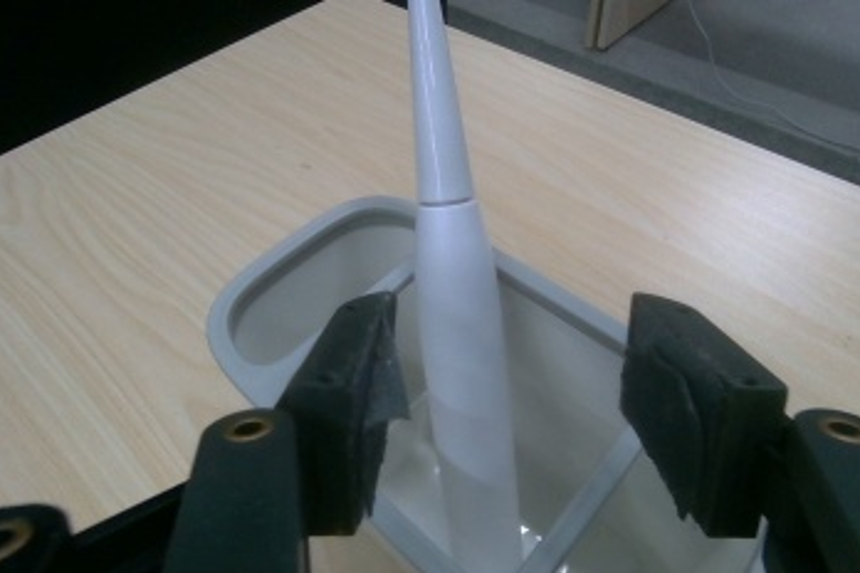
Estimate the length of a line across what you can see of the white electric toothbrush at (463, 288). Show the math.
Physical size ~ 2.3 cm
Endpoints: (415, 293), (497, 286)
Size in the image = sqrt((497 - 415)**2 + (293 - 286)**2) = 82 px
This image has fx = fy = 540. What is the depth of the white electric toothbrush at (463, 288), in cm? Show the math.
Depth = focal length * physical size / size in the image = 540 * 2.3 / 82 = 15.1 cm
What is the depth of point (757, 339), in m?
0.268
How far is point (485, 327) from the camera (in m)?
0.148
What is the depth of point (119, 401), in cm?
25.8
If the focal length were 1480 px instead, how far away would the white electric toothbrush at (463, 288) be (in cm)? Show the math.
Depth = focal length * physical size / size in the image = 1480 * 2.3 / 82 = 41.5 cm
